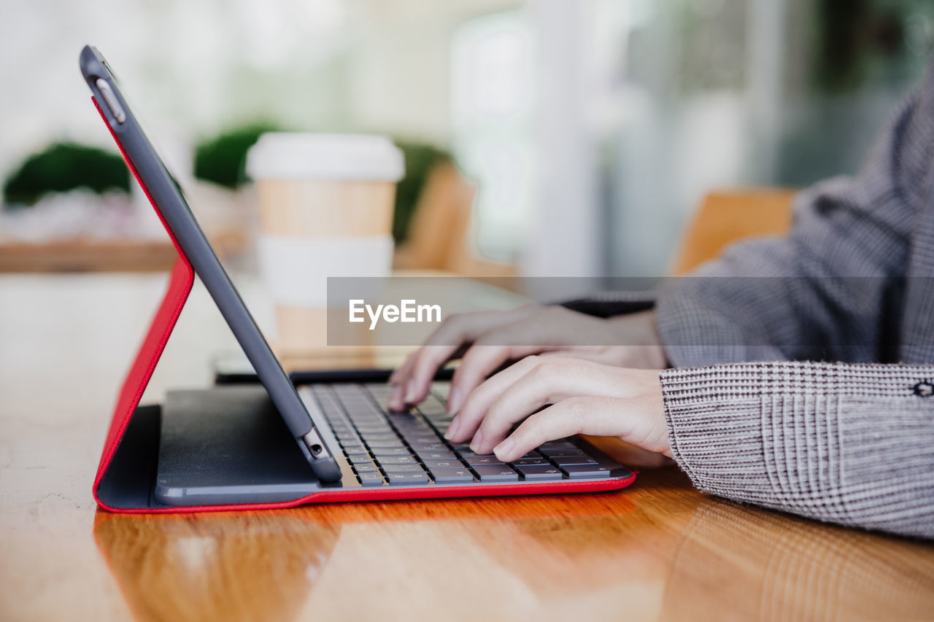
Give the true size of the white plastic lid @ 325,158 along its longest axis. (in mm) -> 85 millimetres
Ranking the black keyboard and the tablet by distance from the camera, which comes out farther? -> the black keyboard
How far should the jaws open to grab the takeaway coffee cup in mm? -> 74 millimetres
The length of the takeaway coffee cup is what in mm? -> 124 millimetres
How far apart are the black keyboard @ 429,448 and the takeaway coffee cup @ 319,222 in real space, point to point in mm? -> 228 millimetres
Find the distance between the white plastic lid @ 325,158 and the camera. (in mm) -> 692 millimetres
